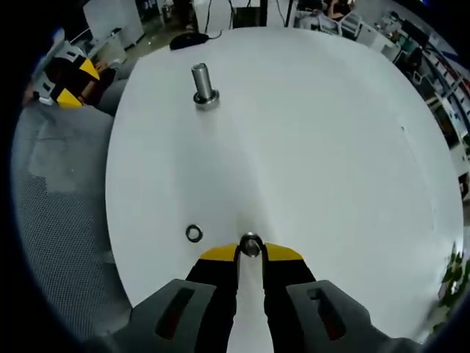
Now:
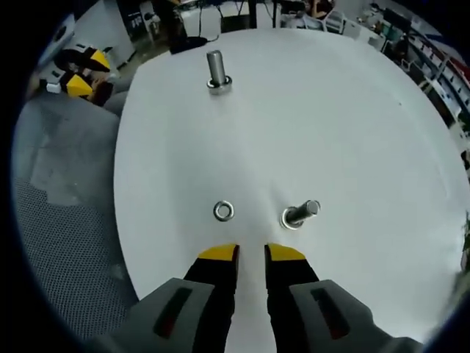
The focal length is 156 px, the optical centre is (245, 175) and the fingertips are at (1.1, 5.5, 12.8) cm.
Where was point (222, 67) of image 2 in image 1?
[209, 82]
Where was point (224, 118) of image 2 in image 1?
[210, 134]
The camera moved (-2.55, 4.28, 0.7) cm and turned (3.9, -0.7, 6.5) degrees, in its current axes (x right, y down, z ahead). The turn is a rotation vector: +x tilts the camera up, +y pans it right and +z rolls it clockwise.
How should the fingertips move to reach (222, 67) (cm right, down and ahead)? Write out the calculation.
In image 1: (209, 82)
Lens distortion: too large to triangulate
Estimated depth ≈ 17.0 cm
Right of the camera ≈ -3.1 cm
Down from the camera ≈ -14.5 cm
Offset = (right, down, depth) − fingertips = (-3.1, -14.5, 17.0) − (1.1, 5.5, 12.8) = (-4.2, -20.0, 4.2) cm
Would the fingertips close on that exact spot? no
